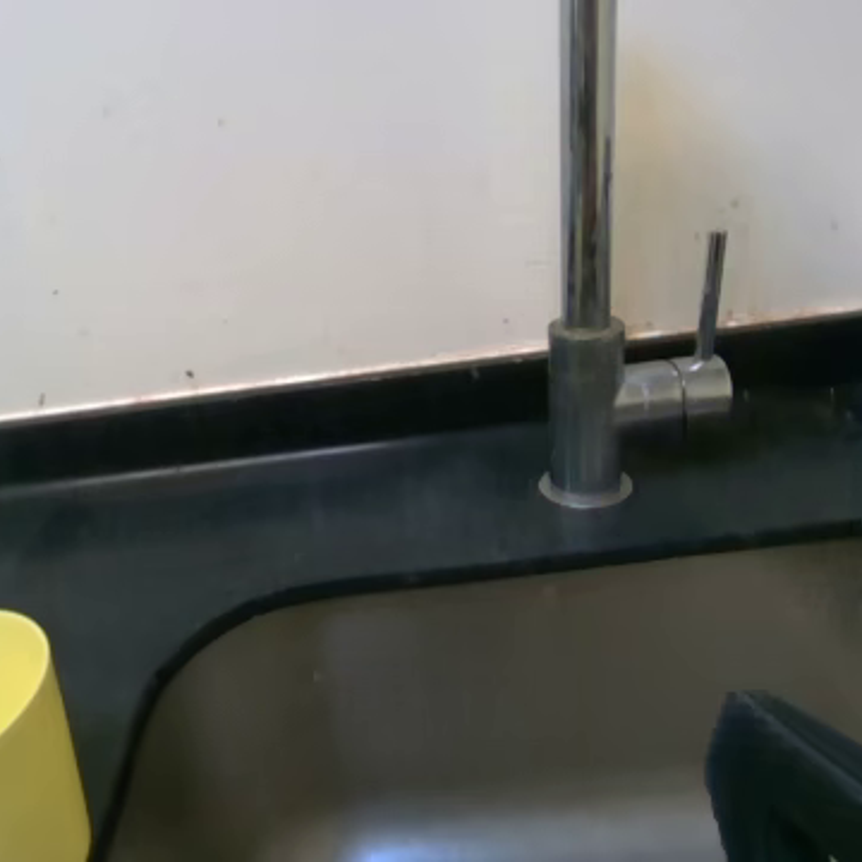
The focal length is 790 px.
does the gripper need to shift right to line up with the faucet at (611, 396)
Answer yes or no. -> Yes
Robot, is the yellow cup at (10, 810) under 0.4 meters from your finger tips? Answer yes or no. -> Yes
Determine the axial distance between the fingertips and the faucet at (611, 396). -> 0.291 meters
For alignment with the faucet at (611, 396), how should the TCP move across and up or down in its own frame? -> 0.137 meters to the right; 0.092 meters down
